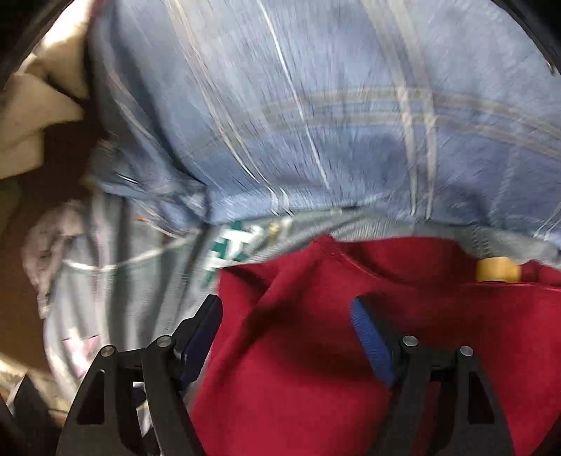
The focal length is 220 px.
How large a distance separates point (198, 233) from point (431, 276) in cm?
28.2

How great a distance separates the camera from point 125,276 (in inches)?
9.38

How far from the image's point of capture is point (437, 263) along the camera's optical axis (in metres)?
0.131

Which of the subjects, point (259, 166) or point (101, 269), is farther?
point (101, 269)

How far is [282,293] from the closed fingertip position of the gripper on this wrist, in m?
0.028

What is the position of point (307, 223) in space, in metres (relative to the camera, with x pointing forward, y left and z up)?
(0.207, -0.023, 0.015)

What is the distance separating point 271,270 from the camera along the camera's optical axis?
181 millimetres

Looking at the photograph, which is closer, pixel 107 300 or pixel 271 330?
pixel 271 330

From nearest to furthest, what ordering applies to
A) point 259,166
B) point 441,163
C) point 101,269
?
point 441,163 → point 259,166 → point 101,269

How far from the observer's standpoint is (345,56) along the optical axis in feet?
0.311

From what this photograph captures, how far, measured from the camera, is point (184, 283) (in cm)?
25.7

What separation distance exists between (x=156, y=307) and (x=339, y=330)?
0.238 m

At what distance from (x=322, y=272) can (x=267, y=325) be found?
5.7 cm

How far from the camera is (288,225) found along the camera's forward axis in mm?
214

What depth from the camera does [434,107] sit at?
8.8cm

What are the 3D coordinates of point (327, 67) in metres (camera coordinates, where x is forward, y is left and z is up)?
(0.105, -0.028, 0.110)

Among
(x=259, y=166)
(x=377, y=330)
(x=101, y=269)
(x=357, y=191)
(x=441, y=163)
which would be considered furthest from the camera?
(x=101, y=269)

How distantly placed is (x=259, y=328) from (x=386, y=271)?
100mm

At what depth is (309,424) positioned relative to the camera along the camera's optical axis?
0.293ft

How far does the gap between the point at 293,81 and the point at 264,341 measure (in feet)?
0.593

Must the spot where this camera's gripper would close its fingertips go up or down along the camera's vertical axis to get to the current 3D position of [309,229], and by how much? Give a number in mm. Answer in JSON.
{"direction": "up", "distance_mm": 45}

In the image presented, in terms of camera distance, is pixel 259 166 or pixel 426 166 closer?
pixel 426 166

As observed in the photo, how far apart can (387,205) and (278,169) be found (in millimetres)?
100

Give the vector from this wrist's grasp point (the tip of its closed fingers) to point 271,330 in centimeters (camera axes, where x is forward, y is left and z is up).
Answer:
(1.2, 0.9, -2.6)

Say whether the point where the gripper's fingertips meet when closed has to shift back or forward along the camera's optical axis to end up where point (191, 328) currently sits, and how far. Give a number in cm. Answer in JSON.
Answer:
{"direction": "back", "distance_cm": 4.8}

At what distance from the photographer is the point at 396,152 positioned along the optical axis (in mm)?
124

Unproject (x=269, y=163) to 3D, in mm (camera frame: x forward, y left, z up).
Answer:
(186, 13, 68)
